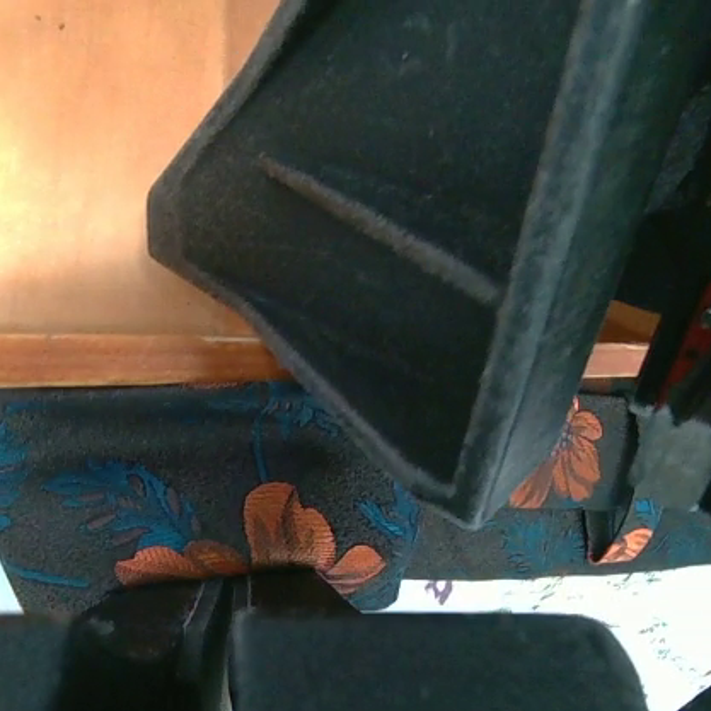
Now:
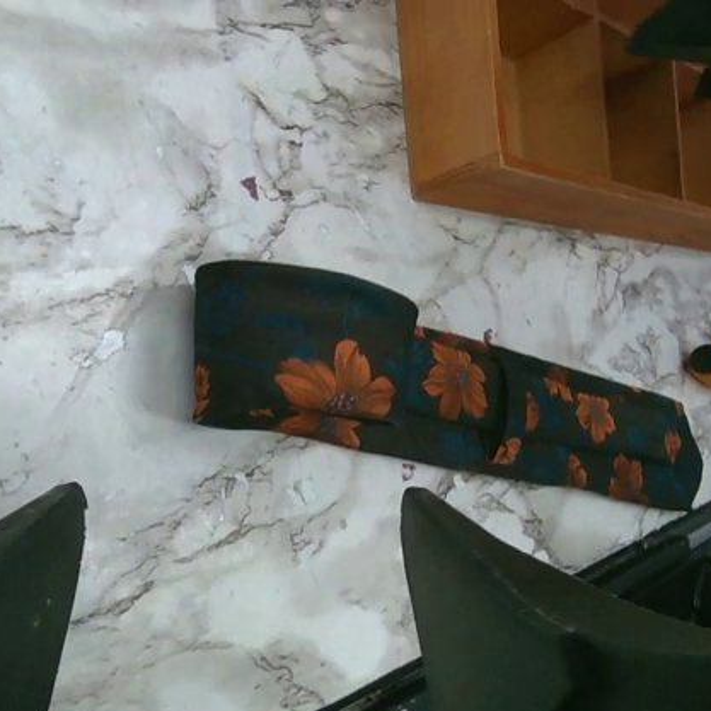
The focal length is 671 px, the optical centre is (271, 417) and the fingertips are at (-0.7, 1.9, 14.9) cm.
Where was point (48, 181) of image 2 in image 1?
out of view
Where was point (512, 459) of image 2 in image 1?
[633, 555]
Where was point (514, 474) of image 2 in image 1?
[629, 568]
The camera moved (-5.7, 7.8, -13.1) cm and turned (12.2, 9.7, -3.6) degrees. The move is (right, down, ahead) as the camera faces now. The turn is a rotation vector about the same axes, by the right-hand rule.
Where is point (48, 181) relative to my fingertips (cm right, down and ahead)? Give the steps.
Same point in image 1: out of view, so can't triangulate
Estimated depth ≈ 21.1 cm
Right of the camera = (x - centre x) × depth / focal length = (48 - 271) × 21.1 / 671 = -7.0 cm
Down from the camera = (y - centre y) × depth / focal length = (181 - 417) × 21.1 / 671 = -7.4 cm
Offset = (right, down, depth) - fingertips = (-7.0, -7.4, 21.1) - (-0.7, 1.9, 14.9) = (-6.3, -9.3, 6.2) cm
Would the fingertips close on that exact spot? no
